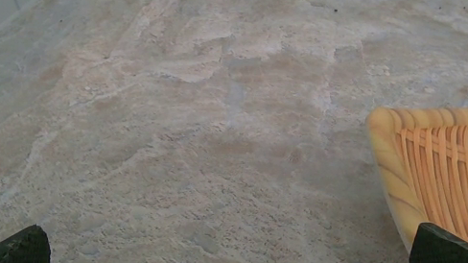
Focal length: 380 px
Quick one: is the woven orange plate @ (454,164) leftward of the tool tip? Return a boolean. false
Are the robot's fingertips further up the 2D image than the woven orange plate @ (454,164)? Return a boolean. false
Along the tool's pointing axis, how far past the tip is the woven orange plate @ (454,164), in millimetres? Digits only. 52
